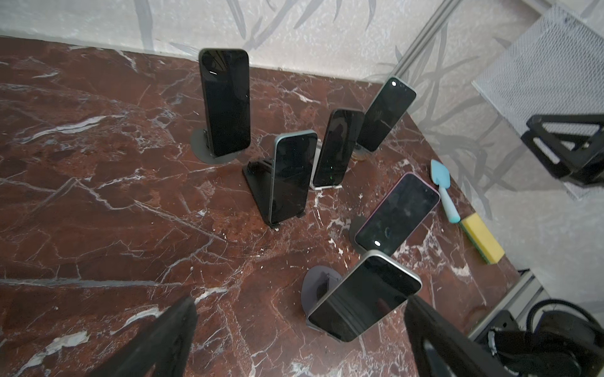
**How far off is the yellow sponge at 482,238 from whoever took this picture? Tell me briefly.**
Depth: 21.7 in.

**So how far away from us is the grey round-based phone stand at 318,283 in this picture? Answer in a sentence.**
I'd estimate 13.9 in.

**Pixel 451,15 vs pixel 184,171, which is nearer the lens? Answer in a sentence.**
It's pixel 184,171.

